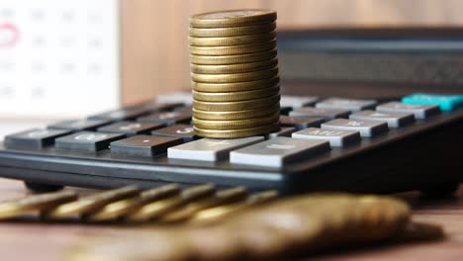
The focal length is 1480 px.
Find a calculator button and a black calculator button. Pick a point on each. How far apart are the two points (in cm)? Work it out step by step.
Calculator button: at (278, 151), depth ≈ 32.1 cm
Black calculator button: at (143, 145), depth ≈ 34.0 cm
Offset in the image plane ≈ 3.0 cm
Depth offset = 34.0 - 32.1 = 1.9 cm
Distance = √(offset in the image plane² + depth offset²) = √(3.0² + 1.9²) = 3.6 cm
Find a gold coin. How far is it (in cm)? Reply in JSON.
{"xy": [89, 203], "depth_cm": 30.9}
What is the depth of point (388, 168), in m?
0.34
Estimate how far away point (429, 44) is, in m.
0.43
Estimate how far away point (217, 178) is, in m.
0.32
